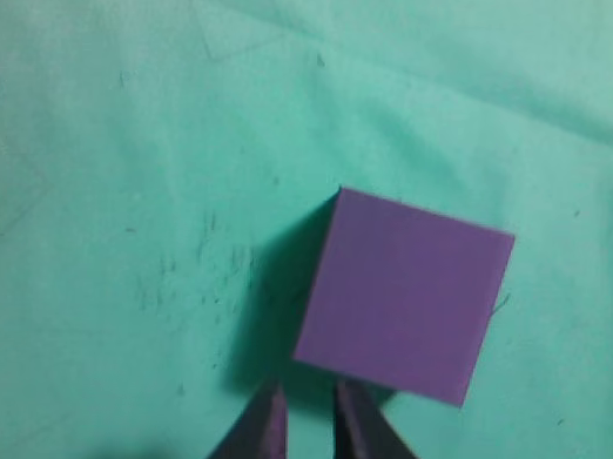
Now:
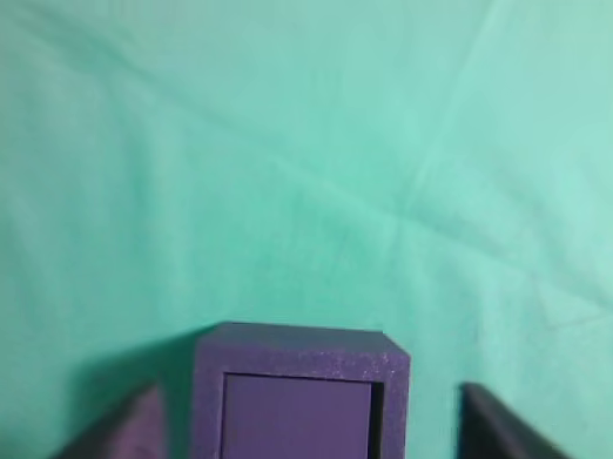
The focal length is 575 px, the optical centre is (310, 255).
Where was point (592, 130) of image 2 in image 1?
out of view
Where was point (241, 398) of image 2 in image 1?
out of view
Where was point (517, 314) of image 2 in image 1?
[170, 46]
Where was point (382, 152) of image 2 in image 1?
out of view
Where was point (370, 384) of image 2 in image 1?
out of view
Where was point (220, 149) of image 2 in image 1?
out of view
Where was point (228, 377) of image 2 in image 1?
out of view
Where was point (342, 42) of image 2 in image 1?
out of view
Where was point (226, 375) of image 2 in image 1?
out of view
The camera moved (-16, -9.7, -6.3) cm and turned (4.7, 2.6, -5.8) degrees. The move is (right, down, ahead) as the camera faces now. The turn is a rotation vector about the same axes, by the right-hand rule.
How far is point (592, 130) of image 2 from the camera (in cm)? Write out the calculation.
Same point in image 1: out of view, so can't triangulate
Estimated depth: about 29.6 cm
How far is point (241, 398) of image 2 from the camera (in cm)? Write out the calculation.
Same point in image 1: out of view, so can't triangulate
Estimated depth: about 22.1 cm
